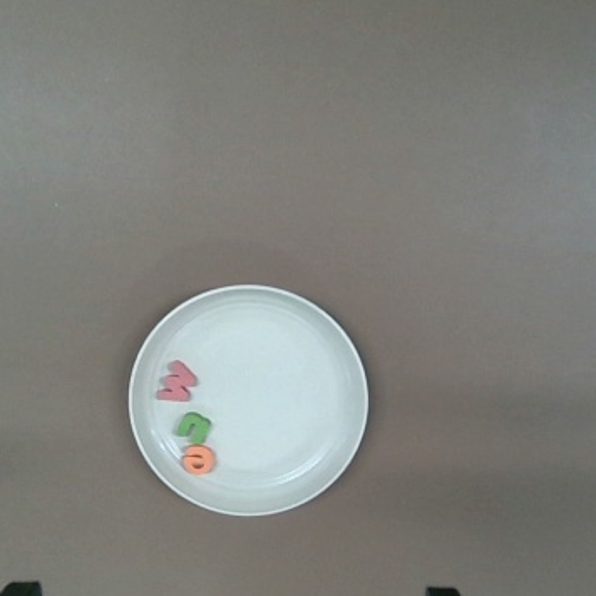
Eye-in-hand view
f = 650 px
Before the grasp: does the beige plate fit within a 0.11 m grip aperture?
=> no
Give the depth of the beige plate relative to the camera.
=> It's roughly 0.558 m from the lens.
